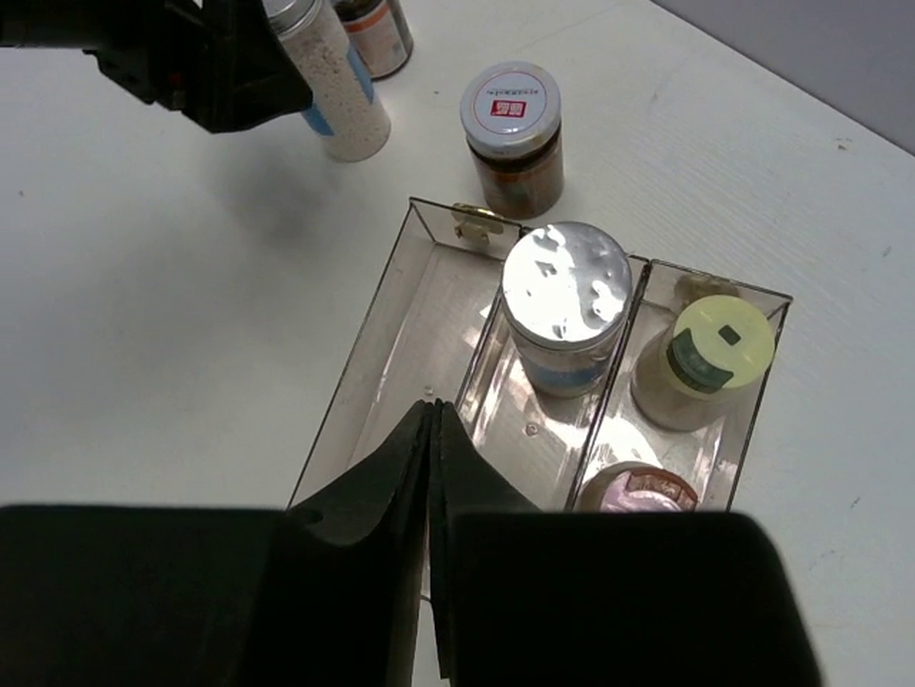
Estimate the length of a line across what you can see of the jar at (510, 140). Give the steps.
Actual size ≈ 5.8 cm
Opposite edges: (467, 142), (560, 138)
Apparent size = √((560 − 467)² + (142 − 138)²) = 93 px
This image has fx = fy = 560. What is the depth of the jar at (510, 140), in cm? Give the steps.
Distance = focal length × actual size ÷ apparent size = 560 × 5.8 ÷ 93 = 34.9 cm
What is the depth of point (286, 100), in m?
0.335
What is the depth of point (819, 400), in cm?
35.3
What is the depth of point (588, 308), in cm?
24.1
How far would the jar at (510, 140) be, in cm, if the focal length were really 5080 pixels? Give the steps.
Distance = focal length × actual size ÷ apparent size = 5080 × 5.8 ÷ 93 = 316.8 cm
